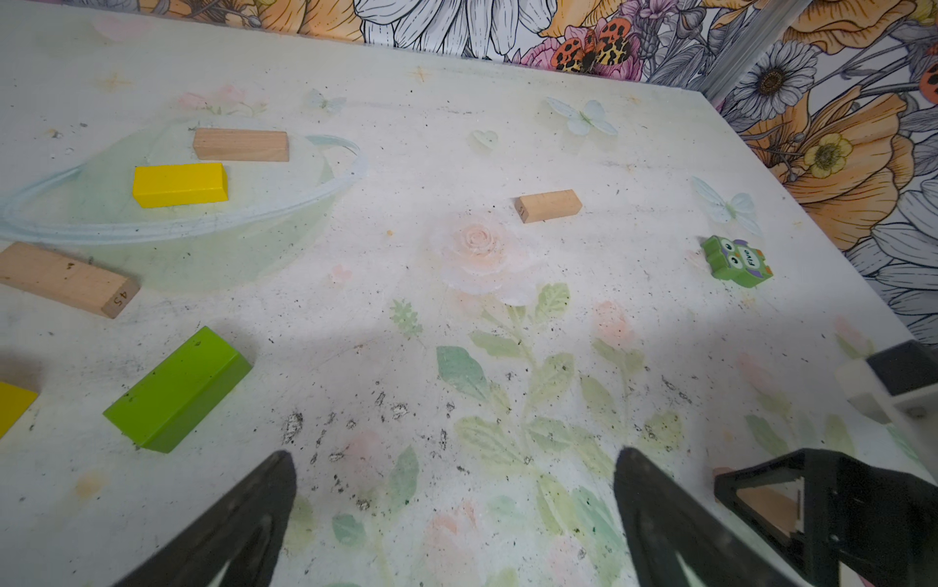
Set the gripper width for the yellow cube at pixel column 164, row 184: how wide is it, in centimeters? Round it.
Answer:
I'd estimate 3 cm.
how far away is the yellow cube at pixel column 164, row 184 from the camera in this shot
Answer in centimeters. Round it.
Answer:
Its depth is about 27 cm.
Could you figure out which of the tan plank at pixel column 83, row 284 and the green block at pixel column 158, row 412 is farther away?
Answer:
The tan plank is further.
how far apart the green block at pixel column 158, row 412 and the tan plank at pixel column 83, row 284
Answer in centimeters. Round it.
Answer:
11 cm or so.
